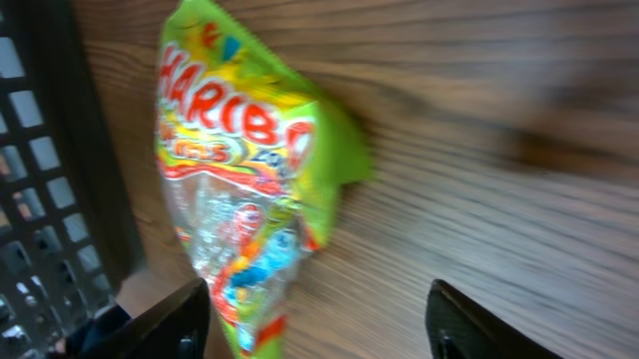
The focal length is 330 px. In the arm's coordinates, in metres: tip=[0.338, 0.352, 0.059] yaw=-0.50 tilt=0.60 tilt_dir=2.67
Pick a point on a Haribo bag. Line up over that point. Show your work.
Haribo bag: pixel (261, 151)
Going straight down, the gripper lands at: (401, 203)
Gap right in the picture ≈ -0.051 m
Gap up in the picture ≈ 0.023 m
Picture right, in the arm's axes = (cos(yaw), sin(yaw)) = (cos(-0.50), sin(-0.50)) = (0.878, -0.479)
Picture up, in the arm's axes = (-sin(yaw), cos(yaw)) = (0.479, 0.878)
Move = gap right × picture right + gap up × picture up = -0.051 × (0.878, -0.479) + 0.023 × (0.479, 0.878) = (-0.034, 0.045) m
Goal = tip + move = (0.338, 0.352) + (-0.034, 0.045) = (0.304, 0.397) m
Distance to move = √((-0.034)² + 0.045²) = 0.056 m
Lined up to begin with (within 0.02 m)? 0.056 ≥ 0.02, so no
